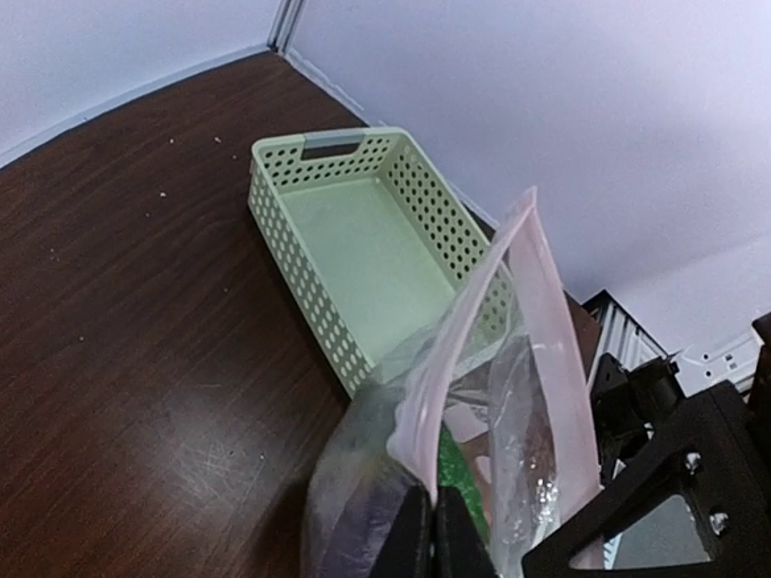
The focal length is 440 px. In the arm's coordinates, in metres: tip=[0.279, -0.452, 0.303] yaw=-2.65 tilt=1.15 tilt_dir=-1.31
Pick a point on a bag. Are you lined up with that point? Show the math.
Bag: pixel (435, 409)
Where the gripper would land if lowered straight down: (267, 540)
Offset right in the image ≈ -0.005 m (as if seen from straight overhead; perspective puts the point's pixel right of the landing spot)
Offset up in the image ≈ 0.020 m
Image right, in the arm's axes = (cos(yaw), sin(yaw)) = (cos(-2.65), sin(-2.65)) = (-0.882, -0.472)
Image up, in the arm's axes = (-sin(yaw), cos(yaw)) = (0.472, -0.882)
Move = offset right × image right + offset up × image up = -0.005 × (-0.882, -0.472) + 0.020 × (0.472, -0.882) = (0.014, -0.015) m
Target = tip + move = (0.279, -0.452) + (0.014, -0.015) = (0.293, -0.467) m
Length of the move = √(0.014² + (-0.015)²) = 0.021 m
Lined up (within 0.02 m)? 0.021 ≥ 0.02, so no
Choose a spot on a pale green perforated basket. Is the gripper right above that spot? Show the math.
Pale green perforated basket: pixel (372, 242)
Where the gripper would land if lowered straight down: (267, 540)
Offset right in the image ≈ 0.062 m
Offset up in the image ≈ 0.336 m
Image right, in the arm's axes = (cos(yaw), sin(yaw)) = (cos(-2.65), sin(-2.65)) = (-0.882, -0.472)
Image up, in the arm's axes = (-sin(yaw), cos(yaw)) = (0.472, -0.882)
Move = offset right × image right + offset up × image up = 0.062 × (-0.882, -0.472) + 0.336 × (0.472, -0.882) = (0.104, -0.326) m
Target = tip + move = (0.279, -0.452) + (0.104, -0.326) = (0.383, -0.778) m
Length of the move = √(0.104² + (-0.326)²) = 0.342 m
Lined up (within 0.02 m)? 0.342 ≥ 0.02, so no
